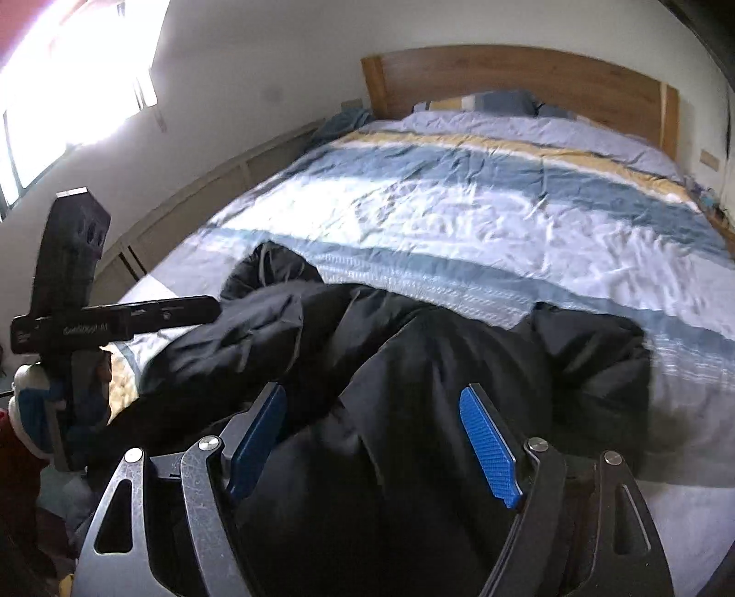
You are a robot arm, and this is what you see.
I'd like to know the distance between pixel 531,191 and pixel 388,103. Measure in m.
A string stretched from pixel 531,191 to pixel 388,103 would measure 1.261 m.

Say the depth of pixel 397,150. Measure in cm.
The range from the camera to pixel 397,150 is 91.5 cm.

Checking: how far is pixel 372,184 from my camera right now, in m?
The range from the camera to pixel 372,184 is 0.707 m.

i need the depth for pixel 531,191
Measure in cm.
The camera sees pixel 531,191 at a depth of 55.5 cm.

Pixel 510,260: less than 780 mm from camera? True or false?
true

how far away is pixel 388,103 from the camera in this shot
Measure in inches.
The camera sees pixel 388,103 at a depth of 52.7 in.

